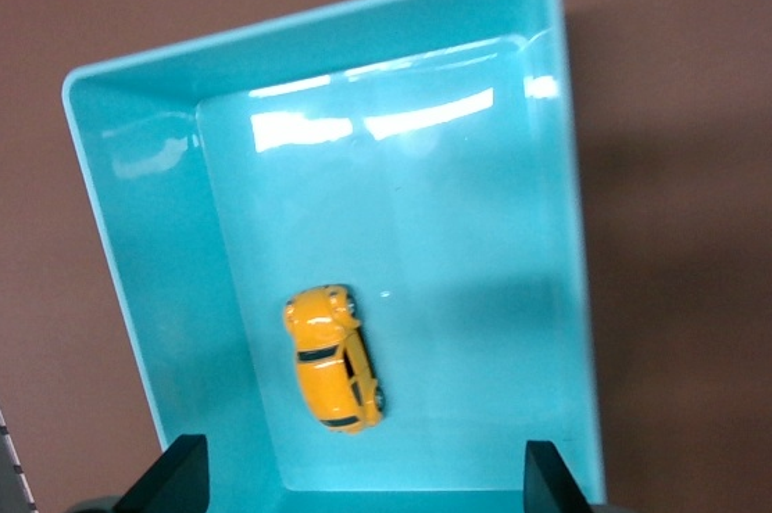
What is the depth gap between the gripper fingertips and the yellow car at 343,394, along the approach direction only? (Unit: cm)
18.5 centimeters
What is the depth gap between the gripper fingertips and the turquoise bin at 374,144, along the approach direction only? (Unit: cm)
18.8 centimeters
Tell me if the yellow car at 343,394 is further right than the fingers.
No
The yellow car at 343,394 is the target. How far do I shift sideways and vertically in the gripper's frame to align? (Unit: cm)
2.8 centimeters left, 3.7 centimeters down
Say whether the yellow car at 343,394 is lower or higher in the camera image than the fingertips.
Higher
